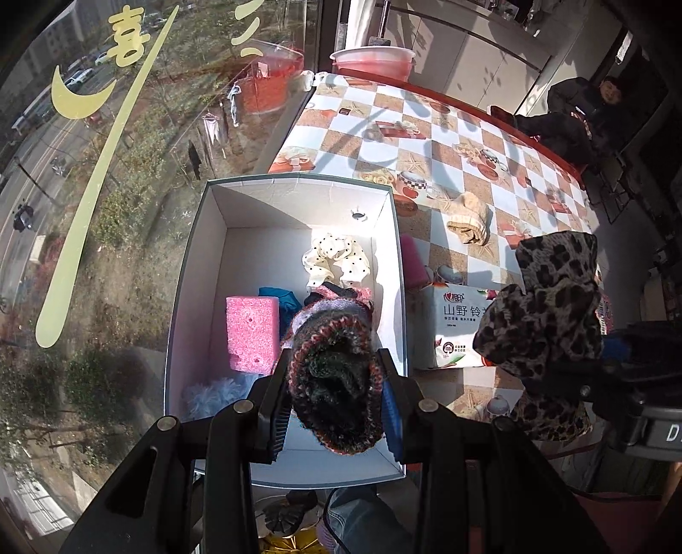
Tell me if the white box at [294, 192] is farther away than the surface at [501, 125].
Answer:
no
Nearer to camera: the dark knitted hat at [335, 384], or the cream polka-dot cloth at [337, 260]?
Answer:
the dark knitted hat
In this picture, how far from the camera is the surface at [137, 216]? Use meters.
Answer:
roughly 1.167 metres
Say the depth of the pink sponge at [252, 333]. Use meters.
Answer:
roughly 0.222 metres
